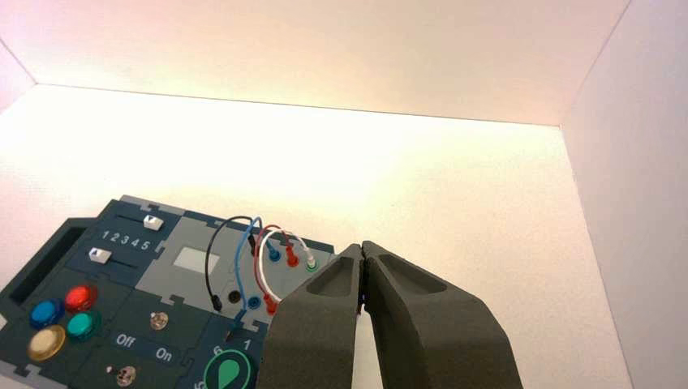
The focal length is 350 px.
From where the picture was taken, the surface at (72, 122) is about 27.6 inches away.
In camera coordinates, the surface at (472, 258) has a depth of 18.7 inches.
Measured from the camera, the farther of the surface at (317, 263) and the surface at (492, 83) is the surface at (492, 83).
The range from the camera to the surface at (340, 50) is 23.1 inches.
